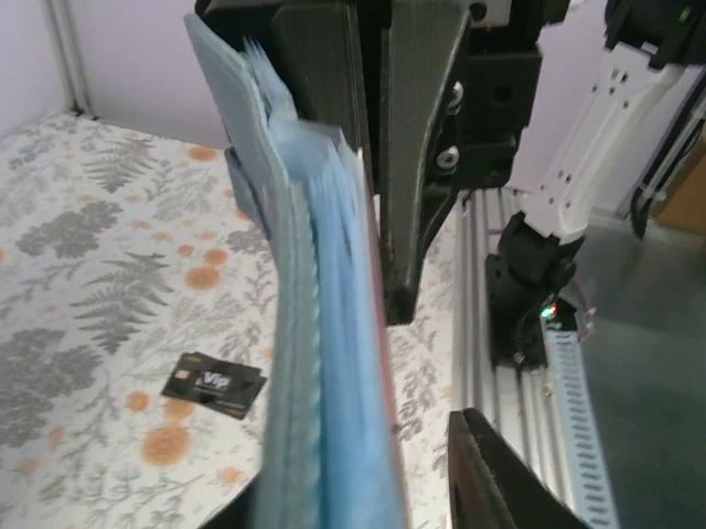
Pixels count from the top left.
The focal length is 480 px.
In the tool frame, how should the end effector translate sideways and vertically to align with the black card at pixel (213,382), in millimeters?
185 millimetres left / 243 millimetres down
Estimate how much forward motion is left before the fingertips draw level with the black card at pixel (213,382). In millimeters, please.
313 millimetres
